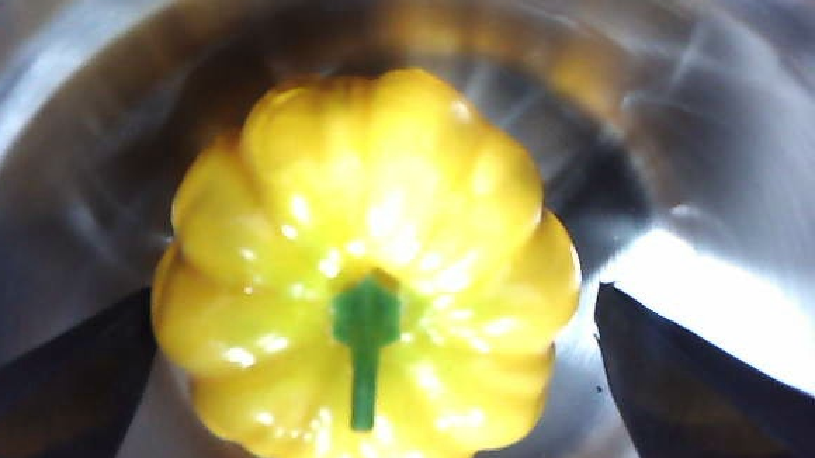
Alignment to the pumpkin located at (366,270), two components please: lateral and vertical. Left 0.1 in, up 0.8 in
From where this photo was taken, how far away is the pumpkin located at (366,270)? Around 3.9 in
